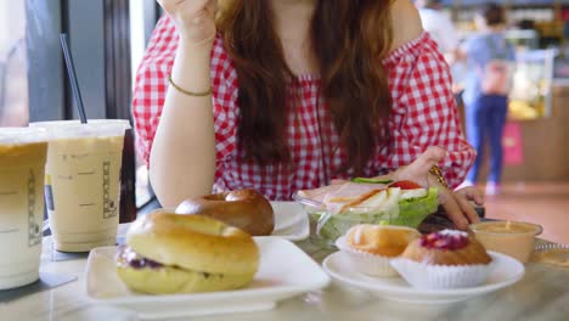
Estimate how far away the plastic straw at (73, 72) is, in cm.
110.9
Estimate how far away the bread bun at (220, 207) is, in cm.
102.9
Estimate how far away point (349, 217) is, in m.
1.076
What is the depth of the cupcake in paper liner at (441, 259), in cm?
80.5
